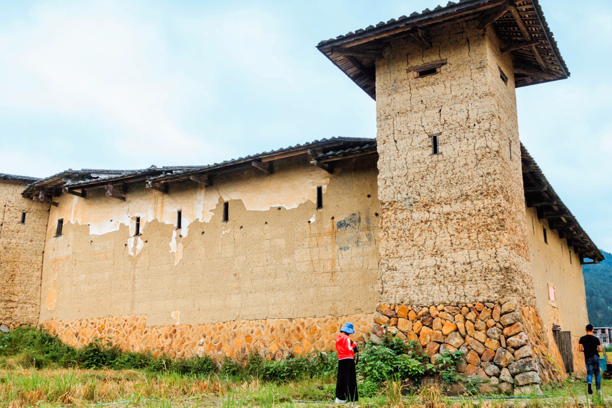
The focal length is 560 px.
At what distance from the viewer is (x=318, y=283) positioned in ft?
43.3

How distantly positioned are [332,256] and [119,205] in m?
7.95

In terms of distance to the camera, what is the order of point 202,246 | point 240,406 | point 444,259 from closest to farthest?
point 240,406
point 444,259
point 202,246

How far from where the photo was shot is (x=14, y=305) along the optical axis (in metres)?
18.5

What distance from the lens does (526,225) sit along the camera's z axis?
1257 centimetres

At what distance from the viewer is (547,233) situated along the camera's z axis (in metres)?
16.3

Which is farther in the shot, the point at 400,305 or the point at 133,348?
the point at 133,348

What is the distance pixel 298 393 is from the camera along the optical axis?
9.19 metres

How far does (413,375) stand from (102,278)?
11.1 meters

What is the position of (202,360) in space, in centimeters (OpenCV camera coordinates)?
(-260, 391, 1411)

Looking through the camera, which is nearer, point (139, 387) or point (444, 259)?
point (139, 387)

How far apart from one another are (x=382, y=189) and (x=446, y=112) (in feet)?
6.63

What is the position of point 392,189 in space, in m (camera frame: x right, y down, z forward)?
(1.77, -0.30, 11.41)

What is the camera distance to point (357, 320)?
12.4m

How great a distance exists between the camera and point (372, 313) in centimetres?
1226

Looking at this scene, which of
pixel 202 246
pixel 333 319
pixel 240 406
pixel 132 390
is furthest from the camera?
pixel 202 246

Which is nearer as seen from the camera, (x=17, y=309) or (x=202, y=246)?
(x=202, y=246)

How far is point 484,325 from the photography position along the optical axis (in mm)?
9875

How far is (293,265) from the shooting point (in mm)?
13730

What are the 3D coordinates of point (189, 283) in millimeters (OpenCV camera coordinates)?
(-3182, 2180, 15428)

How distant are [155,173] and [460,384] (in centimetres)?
1057

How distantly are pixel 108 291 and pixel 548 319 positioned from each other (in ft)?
40.6

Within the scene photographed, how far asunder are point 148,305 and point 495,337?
9989mm
